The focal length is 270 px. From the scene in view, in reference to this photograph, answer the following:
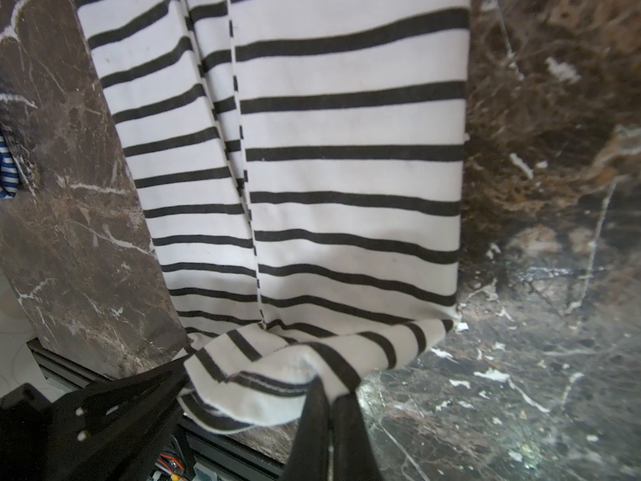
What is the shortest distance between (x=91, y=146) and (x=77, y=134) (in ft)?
0.053

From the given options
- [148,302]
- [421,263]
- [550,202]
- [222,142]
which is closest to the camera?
[550,202]

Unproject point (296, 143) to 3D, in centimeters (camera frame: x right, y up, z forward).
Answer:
(-1.1, 4.0, 12.0)

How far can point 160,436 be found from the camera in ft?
0.565

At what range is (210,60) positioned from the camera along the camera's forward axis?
0.131 m

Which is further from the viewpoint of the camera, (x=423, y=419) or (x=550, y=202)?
(x=423, y=419)

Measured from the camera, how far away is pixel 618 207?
0.082 metres

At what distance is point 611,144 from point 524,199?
0.026m

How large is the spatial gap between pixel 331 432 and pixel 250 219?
0.103m

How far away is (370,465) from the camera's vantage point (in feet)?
0.197

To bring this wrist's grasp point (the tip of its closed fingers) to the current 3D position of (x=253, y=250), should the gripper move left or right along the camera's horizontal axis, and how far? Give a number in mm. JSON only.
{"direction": "left", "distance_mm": 43}

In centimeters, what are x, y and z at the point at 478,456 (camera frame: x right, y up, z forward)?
(8.2, -10.4, 13.7)

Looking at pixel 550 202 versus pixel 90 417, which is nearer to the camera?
pixel 550 202

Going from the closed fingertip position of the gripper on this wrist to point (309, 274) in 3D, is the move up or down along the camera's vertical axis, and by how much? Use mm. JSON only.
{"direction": "up", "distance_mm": 34}

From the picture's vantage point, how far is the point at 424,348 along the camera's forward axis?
11.1 cm

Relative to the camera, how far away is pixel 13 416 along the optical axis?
15.6cm

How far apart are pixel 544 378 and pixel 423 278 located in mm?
63

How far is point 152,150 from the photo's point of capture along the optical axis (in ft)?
0.552

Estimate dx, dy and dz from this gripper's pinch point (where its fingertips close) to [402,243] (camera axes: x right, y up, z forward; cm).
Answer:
(3.1, 4.9, 2.0)

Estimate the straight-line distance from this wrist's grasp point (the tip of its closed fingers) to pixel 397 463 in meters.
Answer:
0.114

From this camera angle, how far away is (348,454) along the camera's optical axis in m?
0.063

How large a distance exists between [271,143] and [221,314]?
120 mm

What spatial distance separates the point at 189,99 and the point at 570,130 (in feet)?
0.534

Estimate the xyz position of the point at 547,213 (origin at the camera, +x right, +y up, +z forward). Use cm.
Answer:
(8.0, 0.9, 9.2)

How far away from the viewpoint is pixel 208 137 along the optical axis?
0.145 metres

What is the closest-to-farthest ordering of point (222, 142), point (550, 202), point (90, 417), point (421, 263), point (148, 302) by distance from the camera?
point (550, 202) < point (421, 263) < point (222, 142) < point (90, 417) < point (148, 302)

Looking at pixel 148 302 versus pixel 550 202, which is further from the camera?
pixel 148 302
